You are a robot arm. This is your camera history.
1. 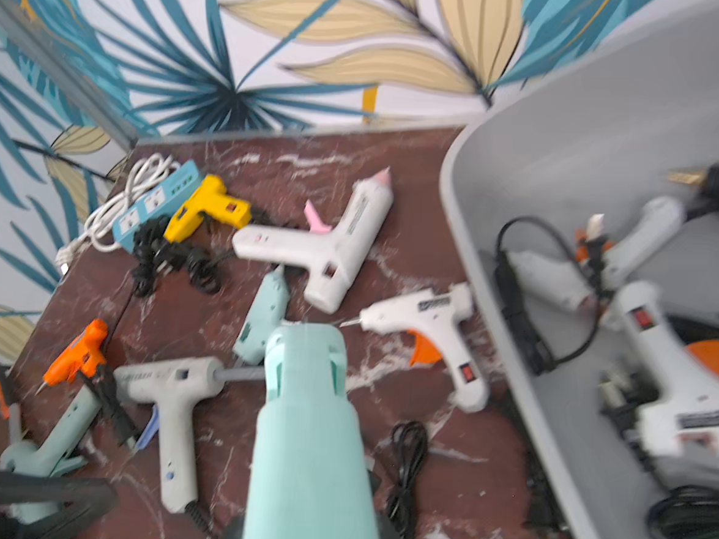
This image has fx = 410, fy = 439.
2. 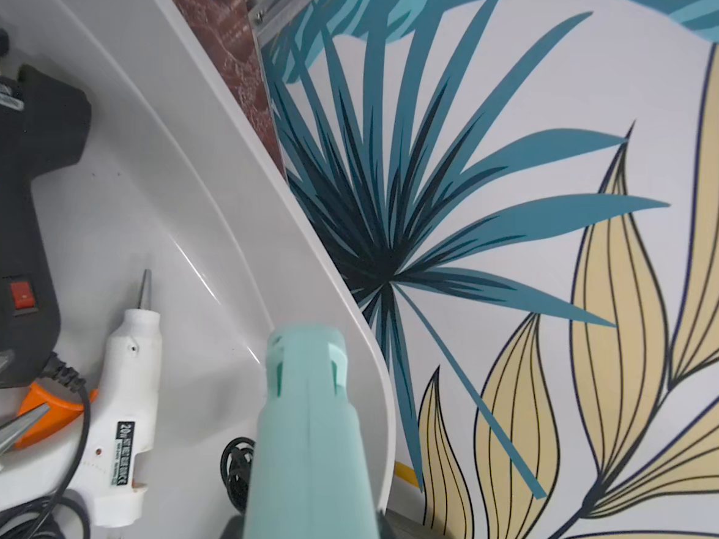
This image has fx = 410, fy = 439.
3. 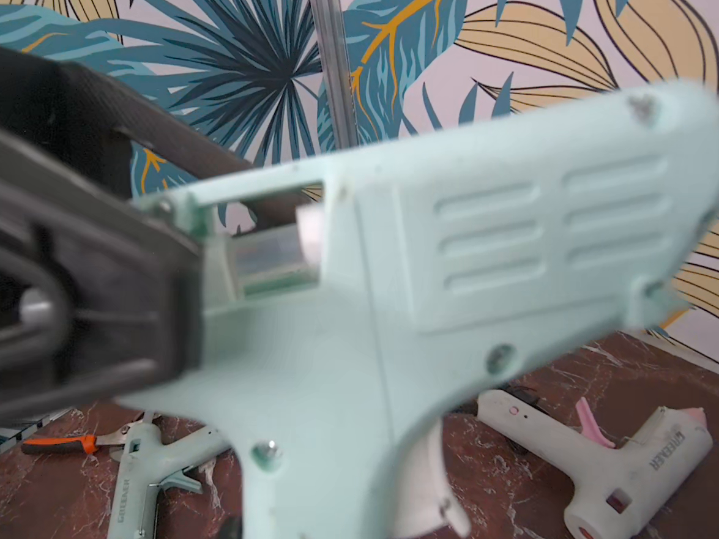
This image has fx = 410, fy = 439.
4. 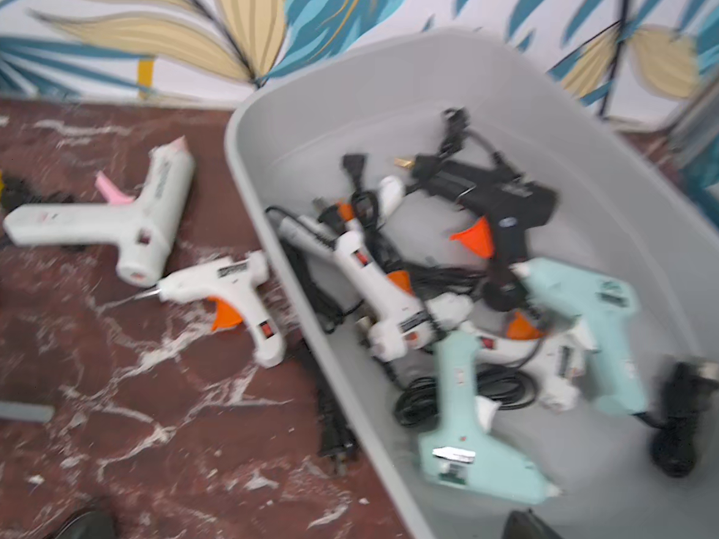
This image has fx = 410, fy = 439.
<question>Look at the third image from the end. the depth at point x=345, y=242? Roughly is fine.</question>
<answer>408 millimetres</answer>
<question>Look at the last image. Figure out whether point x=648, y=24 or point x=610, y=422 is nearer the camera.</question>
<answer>point x=610, y=422</answer>
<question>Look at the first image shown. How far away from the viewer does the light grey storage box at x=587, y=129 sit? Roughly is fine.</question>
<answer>422 millimetres</answer>
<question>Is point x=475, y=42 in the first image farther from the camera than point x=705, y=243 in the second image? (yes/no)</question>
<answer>yes</answer>
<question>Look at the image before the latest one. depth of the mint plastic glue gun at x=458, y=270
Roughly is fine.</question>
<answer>61 millimetres</answer>
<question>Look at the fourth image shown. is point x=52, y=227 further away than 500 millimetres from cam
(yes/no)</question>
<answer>no</answer>
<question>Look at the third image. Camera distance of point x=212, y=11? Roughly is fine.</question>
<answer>575 millimetres</answer>
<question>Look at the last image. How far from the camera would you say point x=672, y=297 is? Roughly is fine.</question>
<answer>412 millimetres</answer>
